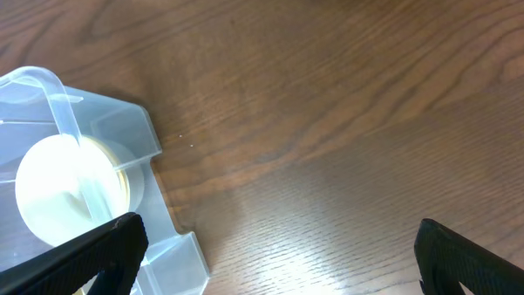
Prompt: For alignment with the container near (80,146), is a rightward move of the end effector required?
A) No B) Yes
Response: A

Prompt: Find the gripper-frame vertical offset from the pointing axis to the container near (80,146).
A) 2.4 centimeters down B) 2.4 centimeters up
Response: A

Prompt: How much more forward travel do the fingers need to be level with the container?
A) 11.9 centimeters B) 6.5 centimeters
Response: A

